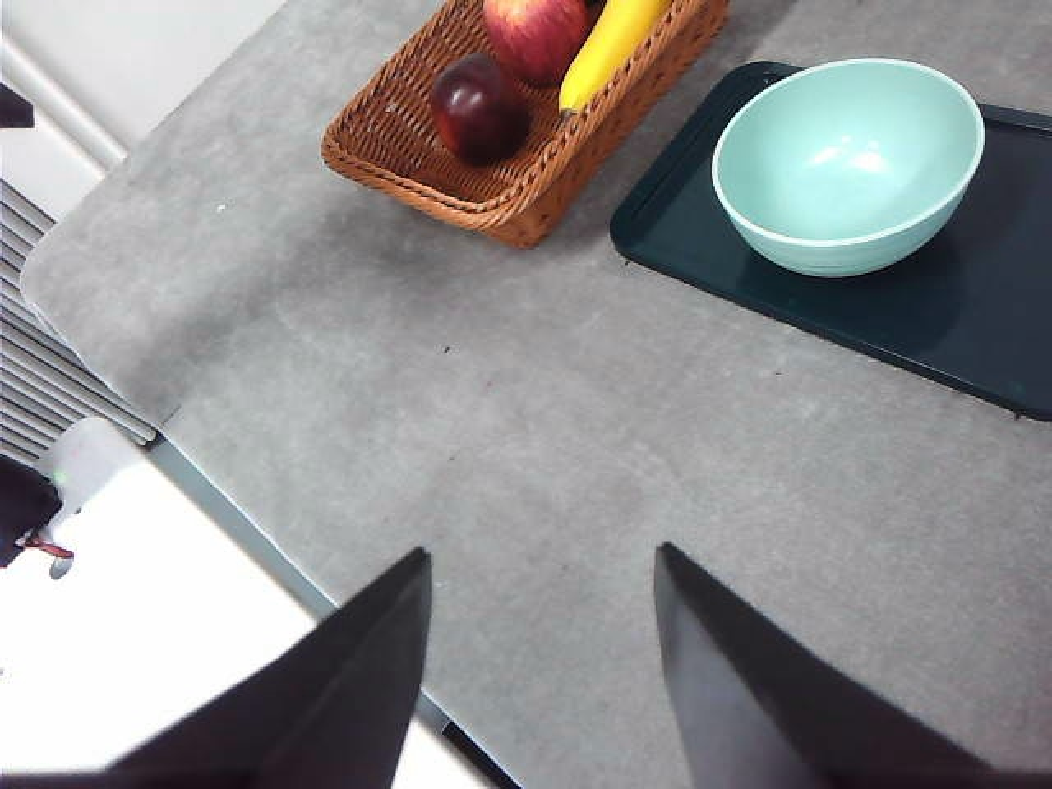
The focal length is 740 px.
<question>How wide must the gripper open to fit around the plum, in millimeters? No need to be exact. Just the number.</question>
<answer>60</answer>
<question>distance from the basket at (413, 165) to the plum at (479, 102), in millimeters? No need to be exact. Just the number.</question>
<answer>86</answer>
